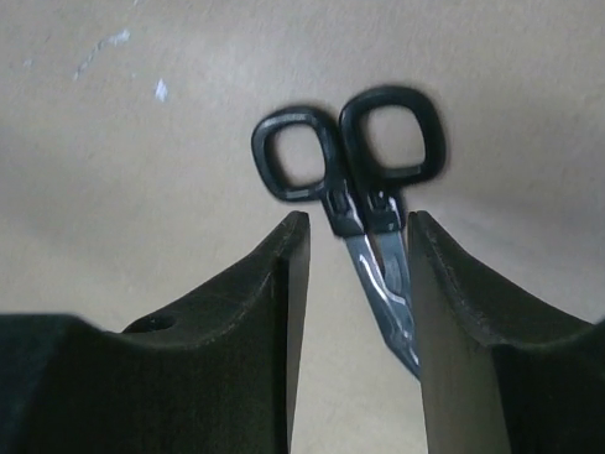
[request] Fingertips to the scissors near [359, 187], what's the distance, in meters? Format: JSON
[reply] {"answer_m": 0.03}
